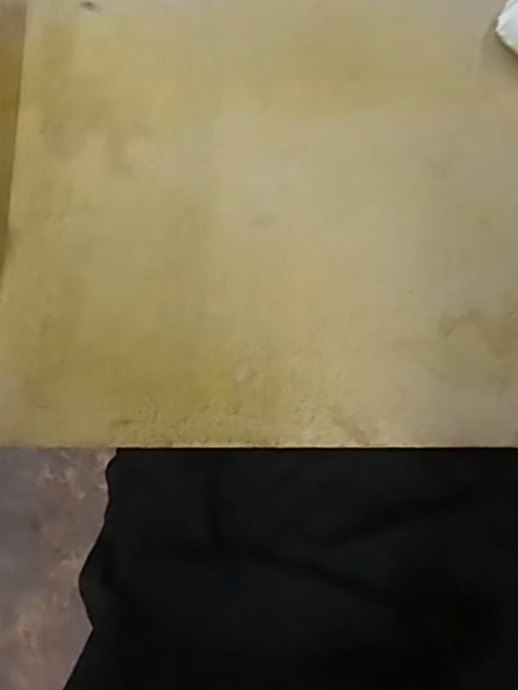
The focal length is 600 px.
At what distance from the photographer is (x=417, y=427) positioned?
368 millimetres

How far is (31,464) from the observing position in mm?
1093

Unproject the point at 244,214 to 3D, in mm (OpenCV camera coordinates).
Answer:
(-9, -78, 349)

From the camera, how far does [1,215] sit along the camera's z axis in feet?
1.139

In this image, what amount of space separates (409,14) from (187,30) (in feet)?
0.421

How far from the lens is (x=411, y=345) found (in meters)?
0.362

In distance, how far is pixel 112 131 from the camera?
0.341m

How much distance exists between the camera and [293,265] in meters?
0.355

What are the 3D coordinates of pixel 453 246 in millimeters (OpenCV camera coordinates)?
(111, -57, 353)

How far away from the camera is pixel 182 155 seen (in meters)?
0.345

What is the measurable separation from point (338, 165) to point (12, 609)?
3.808 feet

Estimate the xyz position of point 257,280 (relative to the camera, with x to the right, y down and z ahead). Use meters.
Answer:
(-0.001, -0.039, 0.356)

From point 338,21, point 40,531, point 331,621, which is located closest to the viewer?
point 338,21

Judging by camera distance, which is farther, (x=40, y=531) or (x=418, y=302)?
(x=40, y=531)

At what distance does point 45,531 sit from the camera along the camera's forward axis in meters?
1.121

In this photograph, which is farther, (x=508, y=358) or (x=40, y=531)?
(x=40, y=531)

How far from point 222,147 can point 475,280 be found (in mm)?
165

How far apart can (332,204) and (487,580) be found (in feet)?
0.844

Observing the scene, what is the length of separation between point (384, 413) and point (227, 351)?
9.9cm

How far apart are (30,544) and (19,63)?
3.303ft

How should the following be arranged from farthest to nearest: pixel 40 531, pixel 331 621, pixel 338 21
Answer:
pixel 40 531
pixel 331 621
pixel 338 21

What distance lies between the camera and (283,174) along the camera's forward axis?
0.347 meters

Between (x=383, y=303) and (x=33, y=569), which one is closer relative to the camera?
(x=383, y=303)
